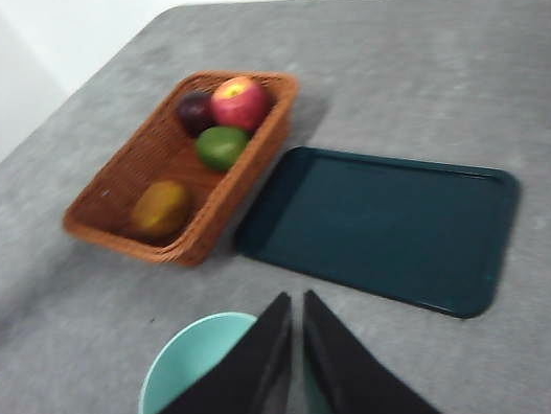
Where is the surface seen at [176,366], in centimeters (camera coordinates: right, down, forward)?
(-8.3, 13.3, 40.3)

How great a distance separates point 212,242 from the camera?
1.714 feet

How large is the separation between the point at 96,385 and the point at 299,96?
1.408 ft

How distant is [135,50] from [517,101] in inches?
27.88

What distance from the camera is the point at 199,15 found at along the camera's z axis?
0.94m

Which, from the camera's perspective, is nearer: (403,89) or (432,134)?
(432,134)

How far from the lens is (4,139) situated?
4.668 ft

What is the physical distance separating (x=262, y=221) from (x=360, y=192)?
111 mm

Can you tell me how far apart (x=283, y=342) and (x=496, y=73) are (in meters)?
0.56

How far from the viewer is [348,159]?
537 mm

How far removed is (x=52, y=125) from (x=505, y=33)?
727mm

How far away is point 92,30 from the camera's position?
1.22m

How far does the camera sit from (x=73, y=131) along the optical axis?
0.80 meters

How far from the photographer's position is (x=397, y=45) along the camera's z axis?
0.66 meters

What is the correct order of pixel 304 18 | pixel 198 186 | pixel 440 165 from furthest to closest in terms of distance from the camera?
pixel 304 18
pixel 198 186
pixel 440 165

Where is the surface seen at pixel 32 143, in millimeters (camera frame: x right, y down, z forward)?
(-409, -108, 817)

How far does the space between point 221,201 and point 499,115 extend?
319mm

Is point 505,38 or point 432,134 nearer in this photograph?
point 432,134

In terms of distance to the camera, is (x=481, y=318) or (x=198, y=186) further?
(x=198, y=186)

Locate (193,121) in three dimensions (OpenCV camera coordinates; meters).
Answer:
(-0.104, -0.109, 0.604)

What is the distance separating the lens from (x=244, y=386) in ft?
0.26

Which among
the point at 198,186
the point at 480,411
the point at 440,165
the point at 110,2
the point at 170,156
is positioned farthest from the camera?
the point at 110,2

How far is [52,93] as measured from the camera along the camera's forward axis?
147.8 centimetres
